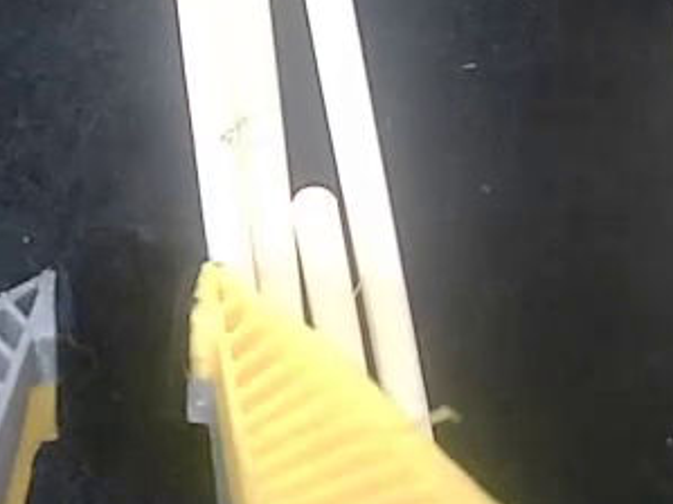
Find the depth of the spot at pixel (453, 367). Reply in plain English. 14.4 centimetres.
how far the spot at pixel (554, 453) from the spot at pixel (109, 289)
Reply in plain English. Around 6.5 centimetres, point to point.
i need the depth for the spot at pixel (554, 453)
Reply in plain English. Depth: 14.8 centimetres.
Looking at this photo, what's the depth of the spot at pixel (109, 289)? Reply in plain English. It's roughly 13.5 centimetres from the lens.
